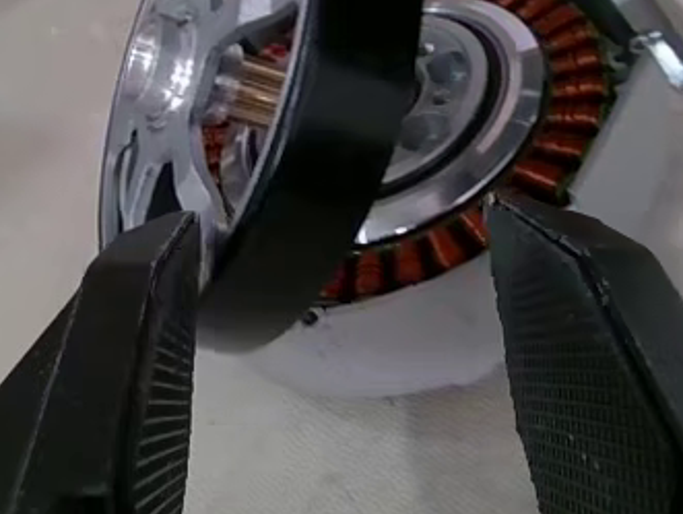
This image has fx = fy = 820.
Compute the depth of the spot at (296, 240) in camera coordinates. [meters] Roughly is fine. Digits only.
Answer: 0.10
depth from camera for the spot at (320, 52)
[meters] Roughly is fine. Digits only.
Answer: 0.09
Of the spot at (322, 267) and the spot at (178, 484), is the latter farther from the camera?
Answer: No.
